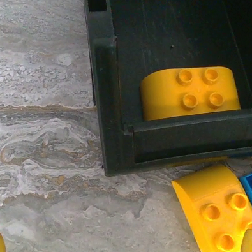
- What move do the gripper fingers need, in their own frame, to reach the black bin at (x=115, y=125)? No need to be exact.
- Left by 0 centimeters, then up by 3 centimeters, then forward by 4 centimeters
- I want to know the distance between the gripper fingertips and the yellow lego at (x=213, y=217). No need to be exact.
- 6 centimeters
